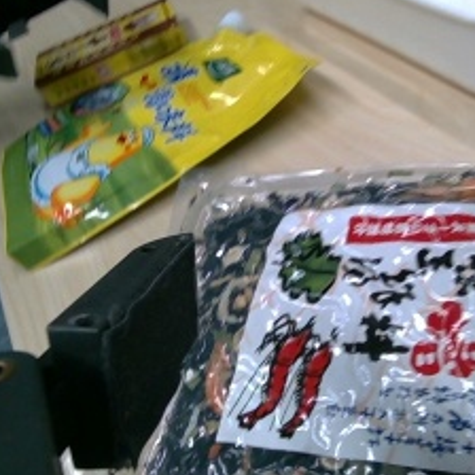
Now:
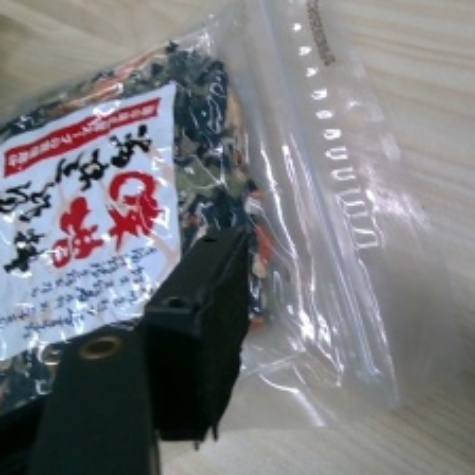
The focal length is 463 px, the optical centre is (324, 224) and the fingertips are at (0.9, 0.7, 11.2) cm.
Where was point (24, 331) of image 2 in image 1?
[369, 435]
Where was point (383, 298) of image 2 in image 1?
out of view
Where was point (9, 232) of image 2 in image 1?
[355, 307]
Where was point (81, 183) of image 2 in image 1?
[456, 286]
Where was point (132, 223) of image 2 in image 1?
out of view
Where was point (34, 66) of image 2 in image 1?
[360, 134]
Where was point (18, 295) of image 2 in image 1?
[361, 386]
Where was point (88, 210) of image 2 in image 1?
[465, 321]
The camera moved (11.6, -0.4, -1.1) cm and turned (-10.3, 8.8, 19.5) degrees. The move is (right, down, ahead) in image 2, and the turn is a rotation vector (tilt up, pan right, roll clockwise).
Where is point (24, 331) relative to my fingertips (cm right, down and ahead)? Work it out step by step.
Match in image 1: (369, 435)
Lens distortion: small
Without the rotation = (369, 435) rotated by (10.3, -8.8, -19.5) degrees = (348, 327)
Disparity in x = 348 - 24 = 324 px
Pixels from centre = 348 - 324 = 24 px
Depth = (focal length * move right - pixels from centre * move ahead) / disparity = (463 * 11.6 - 24 * (-1.1)) / 324 = (5370.8 - (-26.4)) / 324 = 5397.2 / 324 = 16.7 cm
Right of the camera = (x - centre x) * depth / focal length = (24 - 324) * 16.7 / 463 = -10.8 cm
Down from the camera = (y - centre y) * depth / focal length = (331 - 224) * 16.7 / 463 = 3.9 cm
From the fingertips = (right, down, depth) - fingertips = (-10.8, 3.9, 16.7) - (0.9, 0.7, 11.2) = (-11.7, 3.2, 5.5) cm
Between the fingers? no
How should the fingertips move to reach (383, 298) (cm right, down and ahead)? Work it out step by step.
Match in image 1: out of view, so can't triangulate
Estimated depth ~ 14.4 cm
Right of the camera = (x - centre x) * depth / focal length = (383 - 324) * 14.4 / 463 = 1.8 cm
Down from the camera = (y - centre y) * depth / focal length = (298 - 224) * 14.4 / 463 = 2.3 cm
From the fingertips = (right, down, depth) - fingertips = (1.8, 2.3, 14.4) - (0.9, 0.7, 11.2) = (0.9, 1.6, 3.2) cm
Between the fingers? no
